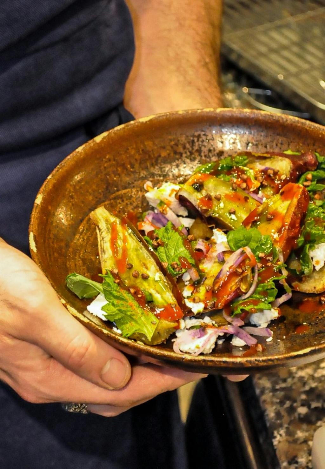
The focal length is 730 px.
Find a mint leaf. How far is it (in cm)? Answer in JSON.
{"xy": [126, 311], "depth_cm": 42.2}
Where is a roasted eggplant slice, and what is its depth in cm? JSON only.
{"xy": [136, 270], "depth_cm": 45.0}
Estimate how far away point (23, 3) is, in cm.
48.6
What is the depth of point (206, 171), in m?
0.509
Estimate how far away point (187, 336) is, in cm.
42.3
